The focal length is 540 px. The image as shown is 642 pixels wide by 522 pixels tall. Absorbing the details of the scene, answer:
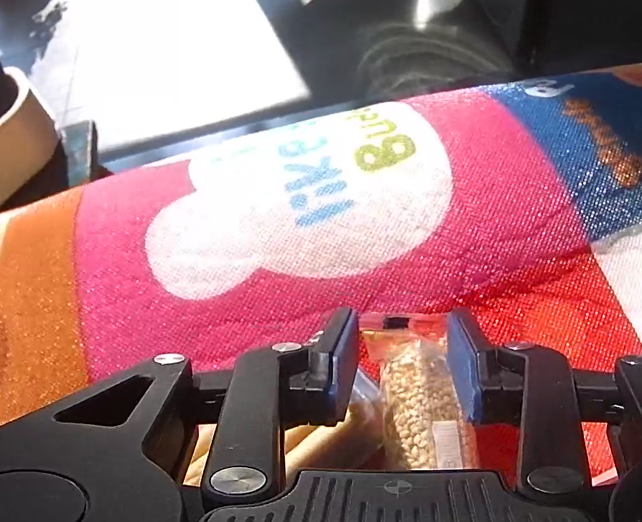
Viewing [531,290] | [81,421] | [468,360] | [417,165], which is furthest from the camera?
[417,165]

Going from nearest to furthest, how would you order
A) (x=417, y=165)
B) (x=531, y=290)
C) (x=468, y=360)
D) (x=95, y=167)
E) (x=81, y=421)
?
(x=81, y=421), (x=468, y=360), (x=531, y=290), (x=417, y=165), (x=95, y=167)

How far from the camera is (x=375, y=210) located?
0.21 meters

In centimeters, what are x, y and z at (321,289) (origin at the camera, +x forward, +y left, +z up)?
(19.8, 0.0, -1.0)

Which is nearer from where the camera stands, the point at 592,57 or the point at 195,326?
the point at 195,326

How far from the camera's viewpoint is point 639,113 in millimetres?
213

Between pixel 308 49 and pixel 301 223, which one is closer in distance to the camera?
pixel 301 223

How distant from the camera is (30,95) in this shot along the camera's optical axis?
1.921 feet

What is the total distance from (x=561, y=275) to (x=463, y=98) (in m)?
0.10

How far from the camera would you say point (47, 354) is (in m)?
0.20

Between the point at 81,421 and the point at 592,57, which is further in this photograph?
the point at 592,57

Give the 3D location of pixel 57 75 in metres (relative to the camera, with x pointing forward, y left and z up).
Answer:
(1.153, 0.664, 0.427)

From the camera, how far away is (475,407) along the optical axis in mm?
98

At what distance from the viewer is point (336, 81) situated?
3.327 feet

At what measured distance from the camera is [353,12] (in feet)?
3.62

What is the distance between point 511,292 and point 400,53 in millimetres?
947

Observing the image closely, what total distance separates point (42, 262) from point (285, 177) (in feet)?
0.39

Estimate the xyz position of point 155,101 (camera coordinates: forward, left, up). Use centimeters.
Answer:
(105.6, 35.4, 32.1)

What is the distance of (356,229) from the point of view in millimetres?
205

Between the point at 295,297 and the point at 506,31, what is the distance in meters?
0.96

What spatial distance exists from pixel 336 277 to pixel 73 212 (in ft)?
0.43

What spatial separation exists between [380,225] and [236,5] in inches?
45.51

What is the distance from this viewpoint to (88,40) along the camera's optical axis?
1.19m
